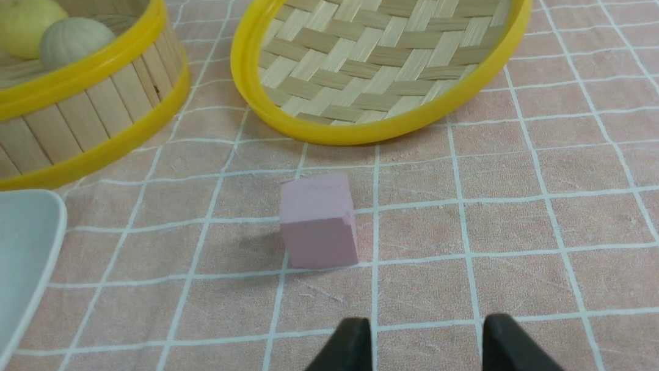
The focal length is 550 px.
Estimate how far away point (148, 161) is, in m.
0.369
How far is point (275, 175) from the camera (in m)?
0.346
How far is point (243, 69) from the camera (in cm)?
41.7
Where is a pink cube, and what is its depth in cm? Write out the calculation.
Pixel: (318, 222)
Edge pixels: (312, 177), (323, 268)
Apparent size = sqrt((323 - 312)**2 + (268 - 177)**2) = 92 px
Real size ~ 4.8 cm
Distance = focal length * real size / apparent size = 550 * 4.8 / 92 = 28.7 cm
